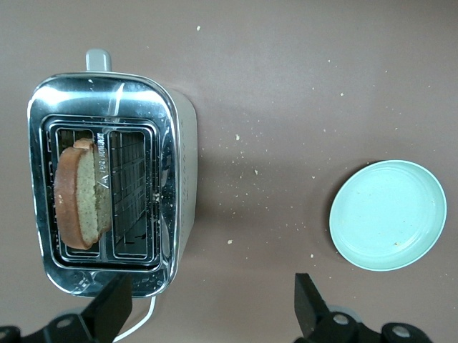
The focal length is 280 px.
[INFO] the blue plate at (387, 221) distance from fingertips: 43.2 cm
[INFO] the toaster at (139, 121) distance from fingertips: 17.6 cm
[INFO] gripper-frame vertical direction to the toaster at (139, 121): up
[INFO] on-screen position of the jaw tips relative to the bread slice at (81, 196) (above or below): below
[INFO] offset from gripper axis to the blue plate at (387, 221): right: 28.6 cm, down: 4.8 cm
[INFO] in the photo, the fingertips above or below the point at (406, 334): above
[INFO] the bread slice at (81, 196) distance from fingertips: 16.1 cm
